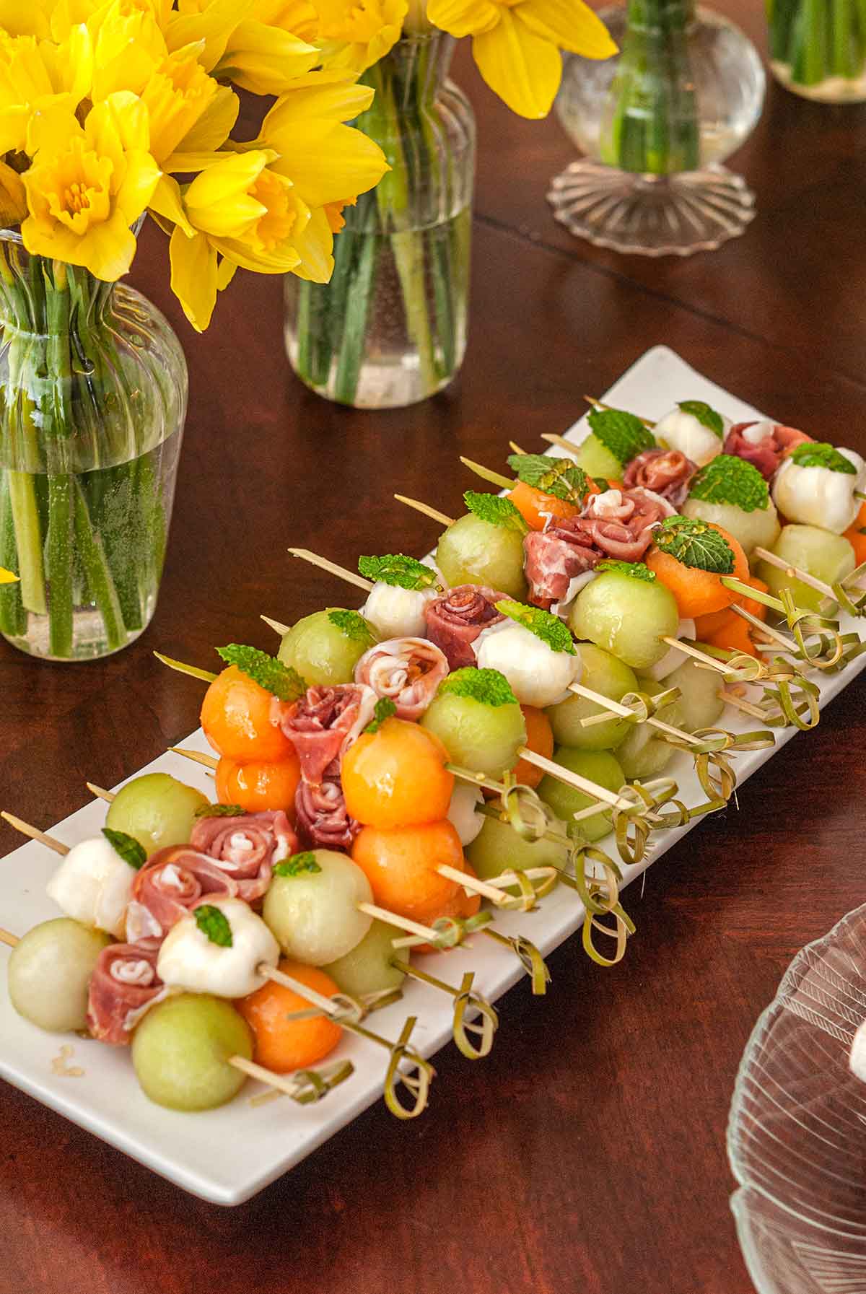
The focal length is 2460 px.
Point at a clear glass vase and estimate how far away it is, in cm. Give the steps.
Position in the image: (397, 246)
Endpoints: (361, 406), (442, 34)
Apparent span = √((442 - 361)² + (406 - 34)²) = 381 px
True span ≈ 11.8 cm
Depth = focal length · true span / apparent span = 2460 · 11.8 / 381 = 76.2 cm
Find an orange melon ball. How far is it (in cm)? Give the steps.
Position in the image: (410, 867)
Endpoints: (355, 843), (457, 888)
Apparent span = √((457 - 355)² + (888 - 843)²) = 111 px
True span ≈ 2.6 cm
Depth = focal length · true span / apparent span = 2460 · 2.6 / 111 = 57.6 cm
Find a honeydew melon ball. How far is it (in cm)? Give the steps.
Position in the image: (190, 1052)
Endpoints: (150, 1099), (231, 1006)
Apparent span = √((231 - 150)² + (1099 - 1006)²) = 123 px
True span ≈ 2.7 cm
Depth = focal length · true span / apparent span = 2460 · 2.7 / 123 = 54.0 cm
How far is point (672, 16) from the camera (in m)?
0.87
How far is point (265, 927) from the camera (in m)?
0.55
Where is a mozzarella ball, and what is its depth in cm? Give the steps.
Position in the image: (215, 958)
Endpoints: (156, 968), (276, 941)
Apparent span = √((276 - 156)² + (968 - 941)²) = 123 px
True span ≈ 2.7 cm
Depth = focal length · true span / apparent span = 2460 · 2.7 / 123 = 54.0 cm
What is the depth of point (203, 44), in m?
0.56
